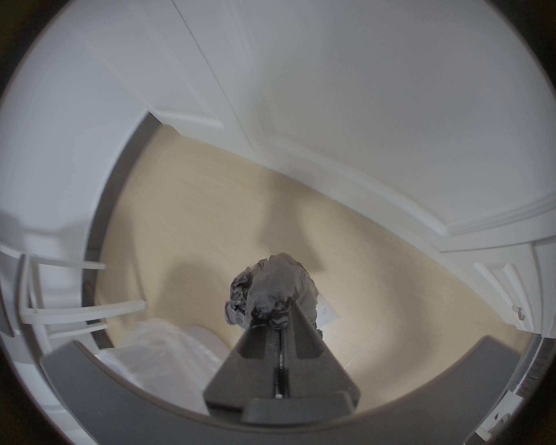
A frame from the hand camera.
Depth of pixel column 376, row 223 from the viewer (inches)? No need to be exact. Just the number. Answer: 12
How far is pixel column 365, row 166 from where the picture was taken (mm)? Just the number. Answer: 154
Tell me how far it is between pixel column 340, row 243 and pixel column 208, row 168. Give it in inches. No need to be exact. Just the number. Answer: 16
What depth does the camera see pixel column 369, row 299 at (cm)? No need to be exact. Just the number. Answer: 27
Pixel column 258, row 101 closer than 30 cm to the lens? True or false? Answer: True.
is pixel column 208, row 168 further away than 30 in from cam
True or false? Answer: False.
